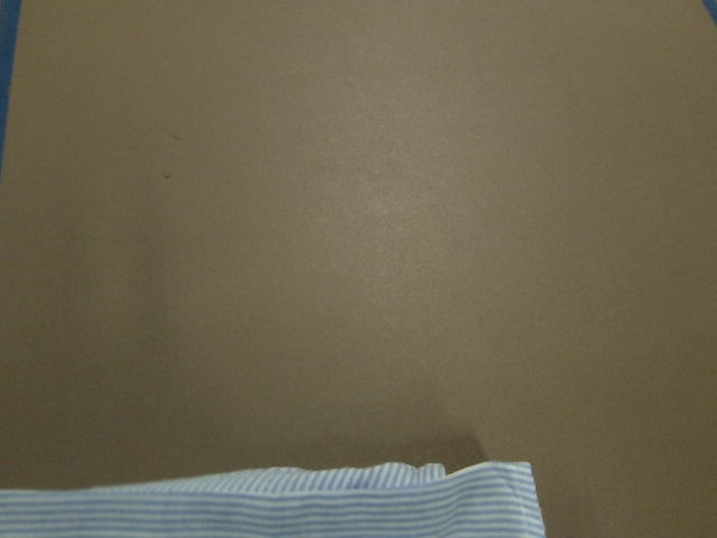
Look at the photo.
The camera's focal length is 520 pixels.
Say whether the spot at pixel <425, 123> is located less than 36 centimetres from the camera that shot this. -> yes
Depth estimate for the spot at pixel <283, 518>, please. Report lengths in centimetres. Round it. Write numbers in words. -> seventeen centimetres
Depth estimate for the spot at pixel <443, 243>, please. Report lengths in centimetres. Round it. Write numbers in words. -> twenty-three centimetres
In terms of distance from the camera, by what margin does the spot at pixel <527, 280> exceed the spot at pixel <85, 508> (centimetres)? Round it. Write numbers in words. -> six centimetres
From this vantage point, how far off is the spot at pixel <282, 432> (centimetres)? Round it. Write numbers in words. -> nineteen centimetres
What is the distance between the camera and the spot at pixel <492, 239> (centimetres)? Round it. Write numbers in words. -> twenty-four centimetres
